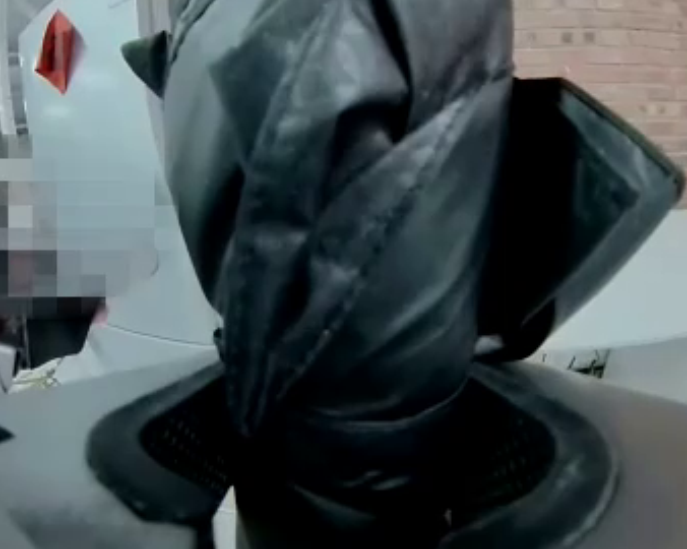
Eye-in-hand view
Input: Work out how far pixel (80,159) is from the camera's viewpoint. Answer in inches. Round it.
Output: The distance from the camera to pixel (80,159) comes out to 21 inches.
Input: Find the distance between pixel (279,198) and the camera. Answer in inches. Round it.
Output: Judging by eye, pixel (279,198) is 2 inches from the camera.
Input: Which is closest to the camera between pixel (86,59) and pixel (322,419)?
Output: In the depth comparison of pixel (86,59) and pixel (322,419), the closer one is pixel (322,419).
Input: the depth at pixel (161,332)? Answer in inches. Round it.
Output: The distance between the lens and pixel (161,332) is 28 inches.
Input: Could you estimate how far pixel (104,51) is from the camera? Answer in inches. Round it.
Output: From the viewpoint of this photo, pixel (104,51) is 16 inches away.
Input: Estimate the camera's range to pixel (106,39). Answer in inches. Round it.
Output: Along the camera's viewing axis, pixel (106,39) is 15 inches out.
